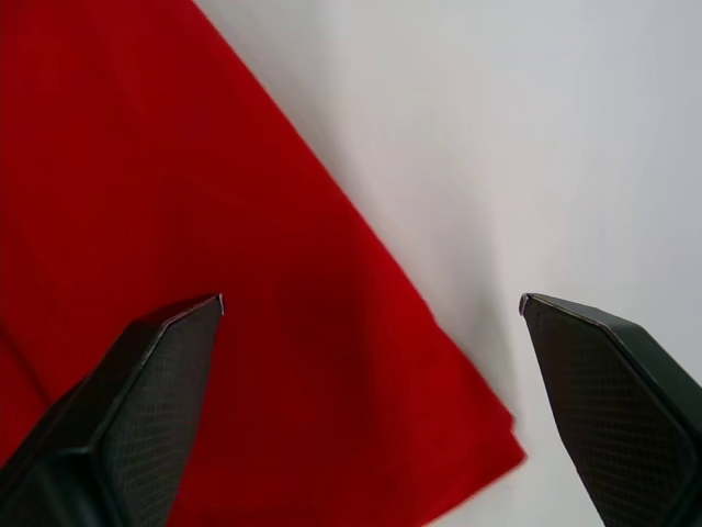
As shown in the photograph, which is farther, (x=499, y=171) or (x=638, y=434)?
(x=499, y=171)

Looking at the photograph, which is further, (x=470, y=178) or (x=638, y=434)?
(x=470, y=178)

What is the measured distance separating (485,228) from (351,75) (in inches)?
2.12

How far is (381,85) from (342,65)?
0.038 feet

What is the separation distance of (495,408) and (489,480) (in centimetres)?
1.7

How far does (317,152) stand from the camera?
112 mm

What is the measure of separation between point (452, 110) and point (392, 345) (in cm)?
6.3

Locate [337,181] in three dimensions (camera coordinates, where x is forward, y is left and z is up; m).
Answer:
(0.111, 0.003, 0.020)

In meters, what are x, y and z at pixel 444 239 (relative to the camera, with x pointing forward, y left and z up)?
(0.109, -0.024, 0.005)

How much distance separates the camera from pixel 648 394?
0.060 metres

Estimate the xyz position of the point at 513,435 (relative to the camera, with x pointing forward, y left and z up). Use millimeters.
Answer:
(106, -41, -43)

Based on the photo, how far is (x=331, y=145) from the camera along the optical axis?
4.40 inches

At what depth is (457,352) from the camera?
10.8 cm

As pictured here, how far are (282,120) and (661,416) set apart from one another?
100 millimetres

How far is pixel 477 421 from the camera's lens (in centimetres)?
10.5

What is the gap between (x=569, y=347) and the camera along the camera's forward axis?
80 mm

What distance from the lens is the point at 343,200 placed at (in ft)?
0.365

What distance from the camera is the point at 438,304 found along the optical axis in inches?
4.21

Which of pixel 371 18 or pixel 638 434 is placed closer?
pixel 638 434

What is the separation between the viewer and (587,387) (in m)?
0.074

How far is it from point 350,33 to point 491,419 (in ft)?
0.352
